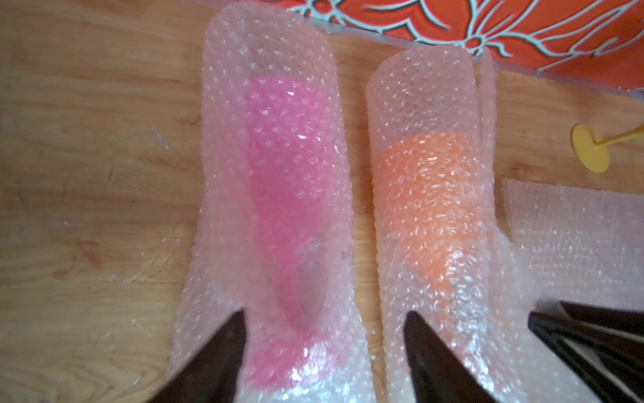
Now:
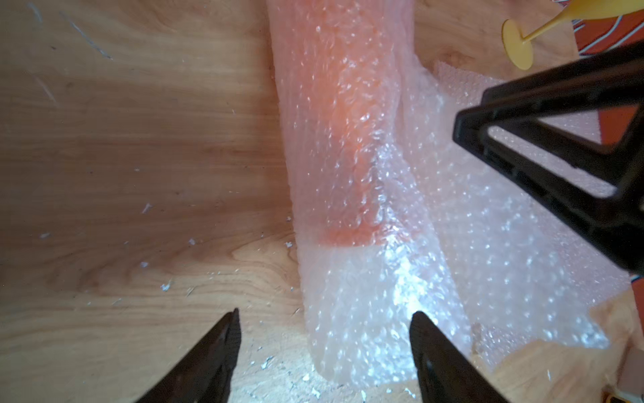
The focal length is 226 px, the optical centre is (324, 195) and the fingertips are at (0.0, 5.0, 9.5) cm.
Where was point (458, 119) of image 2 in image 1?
[531, 316]
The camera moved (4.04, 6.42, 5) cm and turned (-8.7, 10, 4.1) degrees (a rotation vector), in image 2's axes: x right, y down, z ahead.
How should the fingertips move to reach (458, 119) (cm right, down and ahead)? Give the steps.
Match in image 1: (531, 316)
Lens distortion: small, but non-square pixels can throw off triangulation
Depth by eye: about 11.3 cm
Right of the camera: about 6.7 cm
Down from the camera: about -3.6 cm
From the fingertips = (right, down, depth) - fingertips = (6.7, -3.6, 11.3) - (0.0, 5.0, 9.5) = (6.7, -8.6, 1.8) cm
Between the fingers? no
